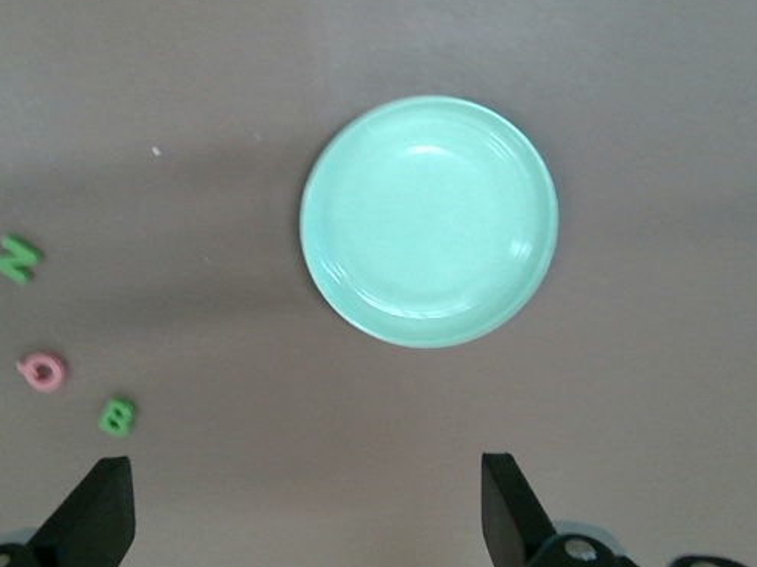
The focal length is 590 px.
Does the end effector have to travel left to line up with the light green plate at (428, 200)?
No.
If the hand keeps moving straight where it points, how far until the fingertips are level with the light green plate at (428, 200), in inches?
12.6in.
